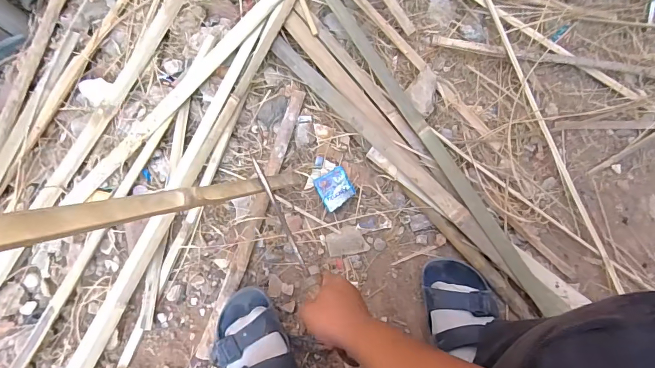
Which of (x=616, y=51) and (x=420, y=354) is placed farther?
(x=616, y=51)

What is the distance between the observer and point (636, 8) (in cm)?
73.3

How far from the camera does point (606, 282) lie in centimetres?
64.5

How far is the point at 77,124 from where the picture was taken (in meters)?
0.76

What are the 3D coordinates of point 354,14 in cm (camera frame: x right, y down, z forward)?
(5.4, -33.6, 77.4)

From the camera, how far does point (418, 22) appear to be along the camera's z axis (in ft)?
2.56

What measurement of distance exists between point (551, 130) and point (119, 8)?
0.86m

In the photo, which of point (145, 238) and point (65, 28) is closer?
point (145, 238)

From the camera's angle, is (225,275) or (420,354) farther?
(225,275)

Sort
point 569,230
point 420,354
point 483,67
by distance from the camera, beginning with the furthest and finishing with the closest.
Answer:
point 483,67
point 569,230
point 420,354

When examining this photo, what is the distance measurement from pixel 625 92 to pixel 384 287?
1.812 ft

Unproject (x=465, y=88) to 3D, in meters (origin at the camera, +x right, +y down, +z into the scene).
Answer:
(0.265, -0.183, 0.742)

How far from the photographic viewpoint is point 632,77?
691mm

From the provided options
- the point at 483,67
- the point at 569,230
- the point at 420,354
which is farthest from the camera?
the point at 483,67

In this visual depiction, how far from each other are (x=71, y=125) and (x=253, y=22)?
403 mm

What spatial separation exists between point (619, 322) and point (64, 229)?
0.39 meters

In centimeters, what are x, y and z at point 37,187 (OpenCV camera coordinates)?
(-54.1, 0.8, 73.3)

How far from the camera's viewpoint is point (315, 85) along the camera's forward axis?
2.376 ft

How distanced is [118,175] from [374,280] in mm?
502

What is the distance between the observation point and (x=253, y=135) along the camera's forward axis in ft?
2.48

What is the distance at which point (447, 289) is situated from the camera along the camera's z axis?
634 mm

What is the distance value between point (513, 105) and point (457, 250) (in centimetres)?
28.1

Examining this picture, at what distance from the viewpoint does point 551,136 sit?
680mm
